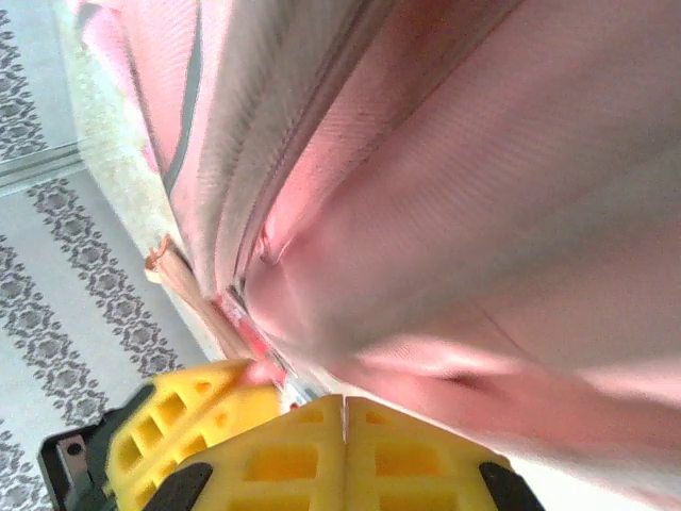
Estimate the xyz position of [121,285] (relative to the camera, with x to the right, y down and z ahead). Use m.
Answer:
(-0.412, 0.049, 0.784)

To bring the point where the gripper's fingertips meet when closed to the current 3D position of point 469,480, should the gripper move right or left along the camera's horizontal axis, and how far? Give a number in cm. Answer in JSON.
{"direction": "right", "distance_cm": 1.8}

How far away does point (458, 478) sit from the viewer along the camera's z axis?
6.0 centimetres

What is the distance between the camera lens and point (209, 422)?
143mm

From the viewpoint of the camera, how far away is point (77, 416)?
0.703 metres

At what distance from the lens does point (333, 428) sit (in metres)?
0.074

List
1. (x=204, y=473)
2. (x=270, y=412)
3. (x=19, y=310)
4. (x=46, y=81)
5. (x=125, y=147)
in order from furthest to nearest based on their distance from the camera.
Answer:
(x=19, y=310) > (x=46, y=81) > (x=125, y=147) > (x=270, y=412) > (x=204, y=473)

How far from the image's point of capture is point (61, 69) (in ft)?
1.895

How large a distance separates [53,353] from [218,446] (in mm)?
807

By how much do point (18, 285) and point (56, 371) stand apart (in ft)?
0.529

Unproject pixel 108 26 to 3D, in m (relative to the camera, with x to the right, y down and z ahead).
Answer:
(-0.139, -0.139, 0.246)

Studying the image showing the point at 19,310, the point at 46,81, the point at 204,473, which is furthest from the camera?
the point at 19,310

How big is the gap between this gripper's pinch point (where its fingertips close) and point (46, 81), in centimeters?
71.7

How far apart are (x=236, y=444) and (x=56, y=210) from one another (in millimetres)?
872

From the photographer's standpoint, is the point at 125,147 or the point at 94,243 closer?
the point at 125,147

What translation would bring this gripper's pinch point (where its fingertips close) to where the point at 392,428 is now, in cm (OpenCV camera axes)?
(0.9, -0.5, -1.9)

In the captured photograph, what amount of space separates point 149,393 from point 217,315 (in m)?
0.397

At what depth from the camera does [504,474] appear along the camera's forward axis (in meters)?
0.061

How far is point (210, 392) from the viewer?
14.8cm

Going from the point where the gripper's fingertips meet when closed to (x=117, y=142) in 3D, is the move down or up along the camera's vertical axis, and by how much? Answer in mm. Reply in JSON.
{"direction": "up", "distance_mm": 186}

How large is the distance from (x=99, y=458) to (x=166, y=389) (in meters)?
0.038

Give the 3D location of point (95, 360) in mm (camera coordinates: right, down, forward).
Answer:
(-435, 178, 736)

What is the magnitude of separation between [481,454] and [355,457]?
20 mm

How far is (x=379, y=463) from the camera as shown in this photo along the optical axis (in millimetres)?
71

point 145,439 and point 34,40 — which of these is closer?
point 145,439

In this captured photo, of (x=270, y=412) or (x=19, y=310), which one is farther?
(x=19, y=310)

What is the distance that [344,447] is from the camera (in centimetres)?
6.8
